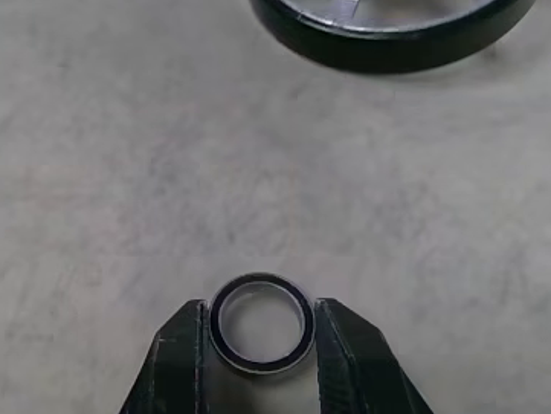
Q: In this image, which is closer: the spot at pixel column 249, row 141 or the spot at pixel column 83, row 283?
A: the spot at pixel column 83, row 283
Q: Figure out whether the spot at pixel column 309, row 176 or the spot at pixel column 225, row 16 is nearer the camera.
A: the spot at pixel column 309, row 176
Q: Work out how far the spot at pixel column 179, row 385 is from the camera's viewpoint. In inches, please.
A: approximately 2.9 inches
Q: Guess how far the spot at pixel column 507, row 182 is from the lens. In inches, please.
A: approximately 5.4 inches
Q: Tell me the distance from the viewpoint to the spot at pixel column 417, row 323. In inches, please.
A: approximately 4.6 inches
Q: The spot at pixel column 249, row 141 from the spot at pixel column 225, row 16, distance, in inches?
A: approximately 1.8 inches
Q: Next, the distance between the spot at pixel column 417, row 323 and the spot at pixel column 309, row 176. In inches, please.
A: approximately 1.5 inches
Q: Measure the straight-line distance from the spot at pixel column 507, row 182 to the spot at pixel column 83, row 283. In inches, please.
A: approximately 3.6 inches
